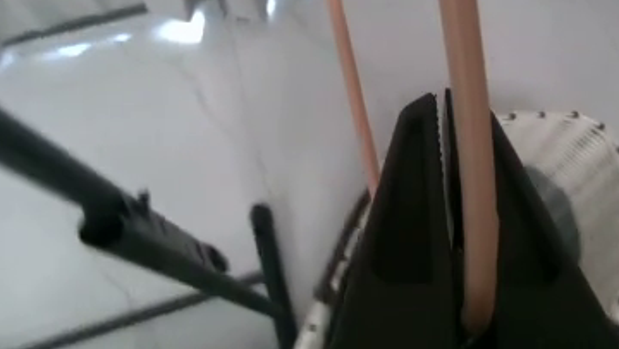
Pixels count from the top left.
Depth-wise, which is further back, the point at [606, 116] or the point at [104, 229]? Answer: point at [606, 116]
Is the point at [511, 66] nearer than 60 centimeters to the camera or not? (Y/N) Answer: N
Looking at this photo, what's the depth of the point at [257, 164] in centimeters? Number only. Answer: 111.9
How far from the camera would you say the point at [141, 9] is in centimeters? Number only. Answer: 121.1
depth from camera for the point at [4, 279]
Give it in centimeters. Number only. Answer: 110.1
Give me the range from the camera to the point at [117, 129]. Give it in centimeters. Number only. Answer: 116.5
